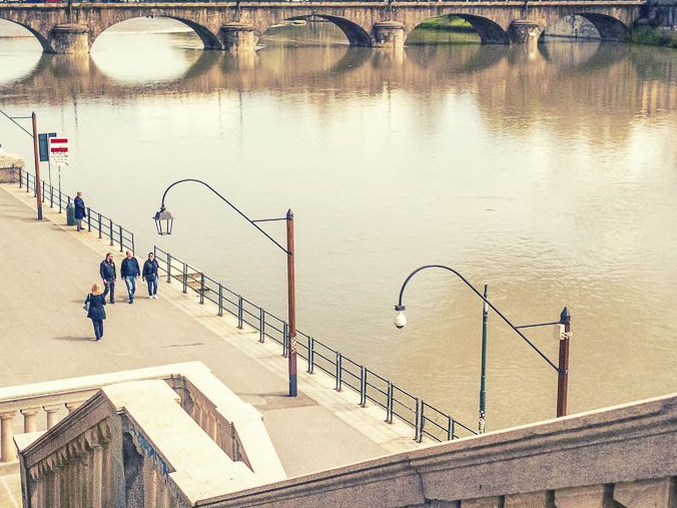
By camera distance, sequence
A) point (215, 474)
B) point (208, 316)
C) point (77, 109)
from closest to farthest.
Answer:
point (215, 474)
point (208, 316)
point (77, 109)

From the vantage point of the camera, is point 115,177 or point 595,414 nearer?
point 595,414

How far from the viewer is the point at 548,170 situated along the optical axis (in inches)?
1730

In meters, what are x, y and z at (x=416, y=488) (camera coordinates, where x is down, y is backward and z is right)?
(0.76, -3.71, 0.25)

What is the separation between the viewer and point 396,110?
64.0 m

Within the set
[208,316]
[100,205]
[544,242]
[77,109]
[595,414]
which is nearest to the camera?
[595,414]

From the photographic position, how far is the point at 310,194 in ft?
131

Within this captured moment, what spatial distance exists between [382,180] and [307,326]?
18.8 m

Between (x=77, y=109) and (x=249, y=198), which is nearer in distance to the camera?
(x=249, y=198)

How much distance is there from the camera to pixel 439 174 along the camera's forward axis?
44.0m

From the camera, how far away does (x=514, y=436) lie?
10.3 ft

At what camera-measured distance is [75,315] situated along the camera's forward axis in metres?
23.0

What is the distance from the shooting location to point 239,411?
27.3 feet

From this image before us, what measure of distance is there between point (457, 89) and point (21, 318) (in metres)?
55.2

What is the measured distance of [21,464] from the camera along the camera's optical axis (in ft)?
30.6

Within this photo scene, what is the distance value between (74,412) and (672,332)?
63.5ft

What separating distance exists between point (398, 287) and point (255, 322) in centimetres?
425

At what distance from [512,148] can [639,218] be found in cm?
1471

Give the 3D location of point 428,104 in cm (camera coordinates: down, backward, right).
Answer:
(-862, -6689, 519)

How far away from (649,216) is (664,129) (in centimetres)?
1978

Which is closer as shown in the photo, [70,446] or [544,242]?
[70,446]

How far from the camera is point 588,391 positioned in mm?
21537

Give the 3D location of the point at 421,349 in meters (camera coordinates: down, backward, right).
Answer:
(1.96, -23.77, 1.70)
